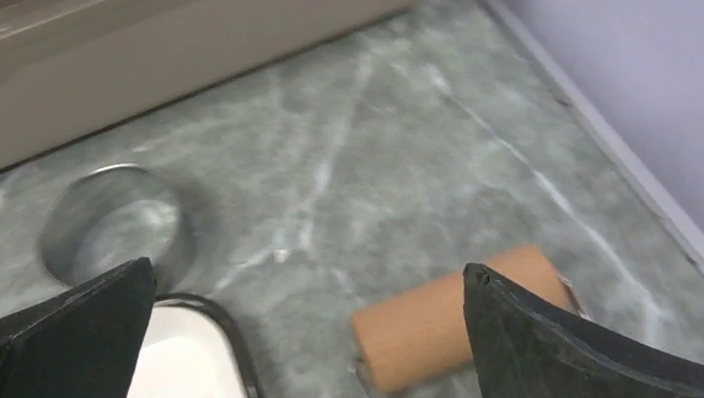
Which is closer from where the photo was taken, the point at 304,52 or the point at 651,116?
the point at 651,116

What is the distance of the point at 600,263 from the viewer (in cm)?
28.5

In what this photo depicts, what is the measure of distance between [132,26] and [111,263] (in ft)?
0.462

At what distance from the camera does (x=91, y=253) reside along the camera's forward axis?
314 millimetres

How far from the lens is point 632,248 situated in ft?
0.943

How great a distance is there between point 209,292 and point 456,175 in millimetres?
159

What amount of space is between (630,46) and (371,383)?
26.0 centimetres

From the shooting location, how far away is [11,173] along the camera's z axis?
0.354 meters

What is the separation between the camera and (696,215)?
333mm

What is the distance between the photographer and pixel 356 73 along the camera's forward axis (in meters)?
0.375

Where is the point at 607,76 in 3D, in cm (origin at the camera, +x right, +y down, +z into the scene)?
(17.2, -8.2, 36.9)

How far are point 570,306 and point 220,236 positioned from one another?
0.192 meters

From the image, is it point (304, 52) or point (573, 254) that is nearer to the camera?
point (573, 254)

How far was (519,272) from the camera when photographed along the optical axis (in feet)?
0.805

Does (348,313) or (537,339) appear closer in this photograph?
(537,339)

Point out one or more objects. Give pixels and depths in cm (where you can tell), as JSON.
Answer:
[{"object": "brown wooden roller", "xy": [445, 328], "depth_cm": 23.3}, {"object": "clear round ring", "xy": [116, 224]}]

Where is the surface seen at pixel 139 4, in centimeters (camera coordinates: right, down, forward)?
(-12.1, -11.1, 29.8)

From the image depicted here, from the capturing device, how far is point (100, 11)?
0.958ft
